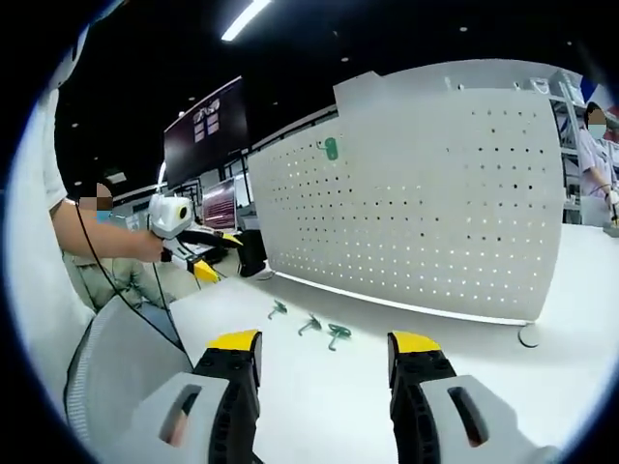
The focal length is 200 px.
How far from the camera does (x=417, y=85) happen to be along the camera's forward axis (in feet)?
6.394

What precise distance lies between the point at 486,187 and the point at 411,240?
0.153 meters

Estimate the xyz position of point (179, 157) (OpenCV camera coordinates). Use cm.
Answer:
(-69.6, -39.8, 77.2)

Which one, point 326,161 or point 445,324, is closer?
point 445,324

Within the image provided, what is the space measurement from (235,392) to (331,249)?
39.5cm

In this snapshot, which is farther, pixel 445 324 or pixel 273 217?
pixel 273 217

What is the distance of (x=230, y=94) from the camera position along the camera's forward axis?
606 millimetres

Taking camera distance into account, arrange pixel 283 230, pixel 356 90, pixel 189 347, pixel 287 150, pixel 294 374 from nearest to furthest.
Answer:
pixel 294 374, pixel 189 347, pixel 287 150, pixel 283 230, pixel 356 90

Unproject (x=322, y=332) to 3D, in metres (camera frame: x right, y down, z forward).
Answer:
(0.003, 0.170, 0.343)

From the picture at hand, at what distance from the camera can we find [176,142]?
0.754 meters

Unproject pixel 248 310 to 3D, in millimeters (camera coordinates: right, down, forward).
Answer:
(-173, 173, 443)

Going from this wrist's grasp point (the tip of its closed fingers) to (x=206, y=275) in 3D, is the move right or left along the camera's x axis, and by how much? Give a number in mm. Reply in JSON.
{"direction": "left", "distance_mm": 199}

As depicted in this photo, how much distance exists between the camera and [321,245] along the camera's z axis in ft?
1.500

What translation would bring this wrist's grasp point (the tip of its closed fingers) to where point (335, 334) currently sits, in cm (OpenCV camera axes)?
(1.3, 11.3, 19.9)

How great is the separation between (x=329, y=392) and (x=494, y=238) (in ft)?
1.036

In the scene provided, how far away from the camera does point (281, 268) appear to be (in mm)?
598

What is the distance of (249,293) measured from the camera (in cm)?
52.9

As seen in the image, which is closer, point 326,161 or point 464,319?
point 464,319

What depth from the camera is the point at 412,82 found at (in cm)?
196.9

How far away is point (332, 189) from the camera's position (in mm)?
389

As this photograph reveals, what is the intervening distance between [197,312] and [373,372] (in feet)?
1.484

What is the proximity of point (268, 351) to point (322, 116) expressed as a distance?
403.7 cm

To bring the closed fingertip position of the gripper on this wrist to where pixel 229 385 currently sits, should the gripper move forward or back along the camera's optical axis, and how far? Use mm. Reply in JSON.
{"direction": "back", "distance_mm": 74}

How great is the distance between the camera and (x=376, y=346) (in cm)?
28.3

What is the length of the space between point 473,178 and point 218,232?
460mm

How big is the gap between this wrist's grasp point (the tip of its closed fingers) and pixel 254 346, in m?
0.060

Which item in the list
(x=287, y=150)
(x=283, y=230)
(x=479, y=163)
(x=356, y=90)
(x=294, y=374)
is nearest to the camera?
(x=479, y=163)
